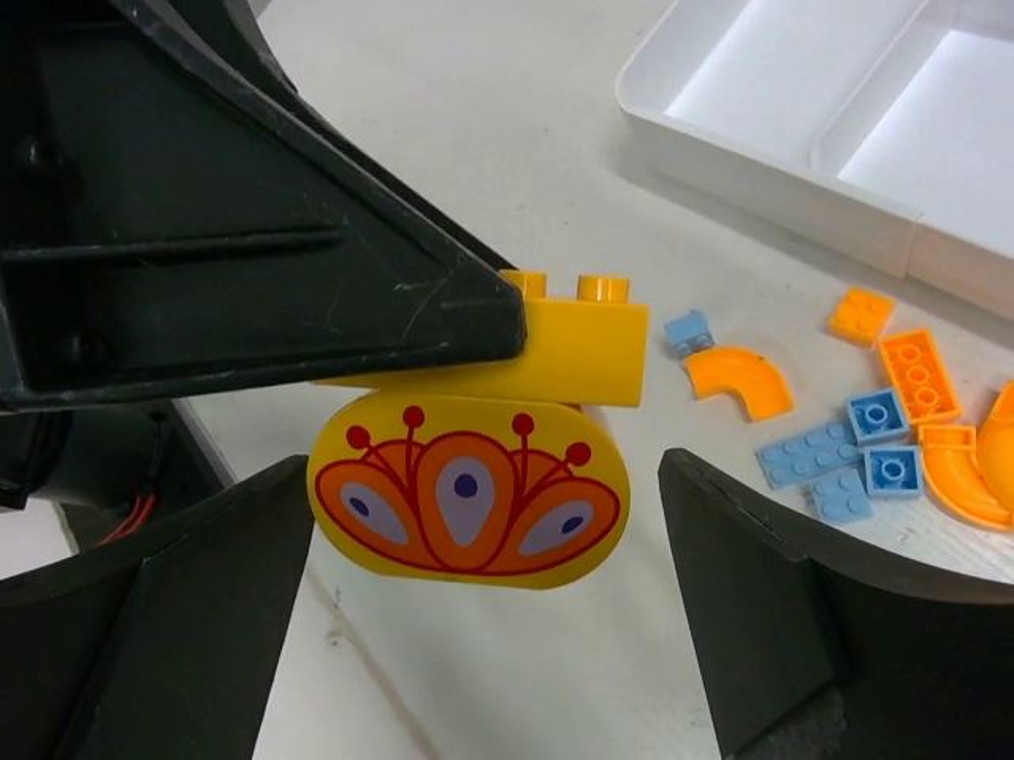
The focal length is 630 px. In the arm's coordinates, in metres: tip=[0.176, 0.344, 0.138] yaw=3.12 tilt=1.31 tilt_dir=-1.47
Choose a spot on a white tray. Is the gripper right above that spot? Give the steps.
White tray: at (850, 119)
Going straight down, the gripper lands at: (488, 465)
Error right in the picture: about 0.106 m
Error up in the picture: about 0.134 m
Picture right, in the arm's axes = (cos(yaw), sin(yaw)) = (cos(3.12), sin(3.12)) = (-1.000, 0.022)
Picture up, in the arm's axes = (-sin(yaw), cos(yaw)) = (-0.022, -1.000)
Move = error right * picture right + error up * picture up = 0.106 * (-1.000, 0.022) + 0.134 * (-0.022, -1.000) = (-0.109, -0.132) m
Goal = tip + move = (0.176, 0.344) + (-0.109, -0.132) = (0.067, 0.212) m
Distance to move = sqrt((-0.109)^2 + (-0.132)^2) = 0.171 m
Lined up (within 0.02 m)? 0.171 >= 0.02, so no
